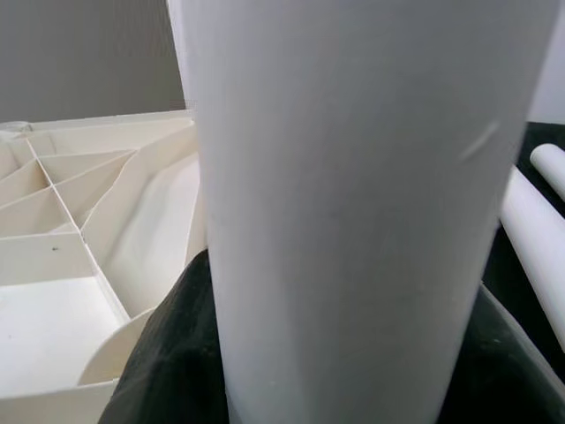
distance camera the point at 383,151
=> 5 centimeters.
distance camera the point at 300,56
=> 5 centimeters.
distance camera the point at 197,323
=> 6 centimeters.
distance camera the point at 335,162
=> 5 centimeters.
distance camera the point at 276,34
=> 5 centimeters.
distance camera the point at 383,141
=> 5 centimeters.
